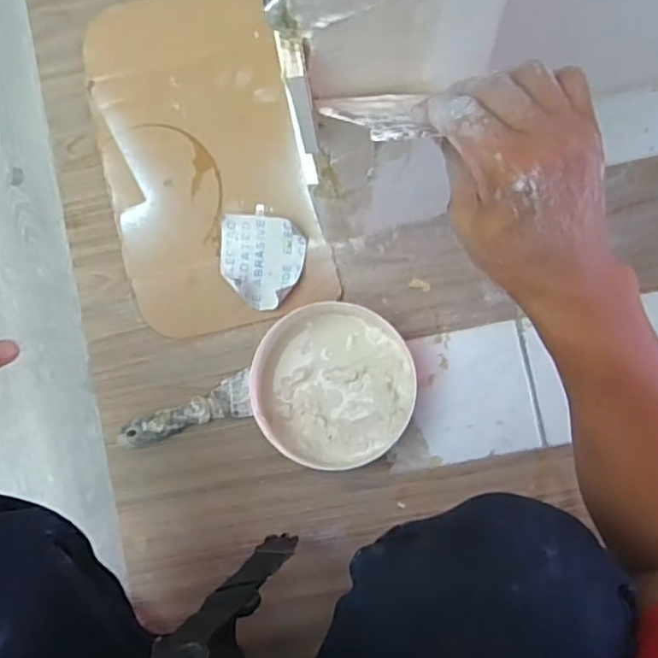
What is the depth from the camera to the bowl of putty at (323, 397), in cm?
69.8
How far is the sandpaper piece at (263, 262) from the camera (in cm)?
72.0
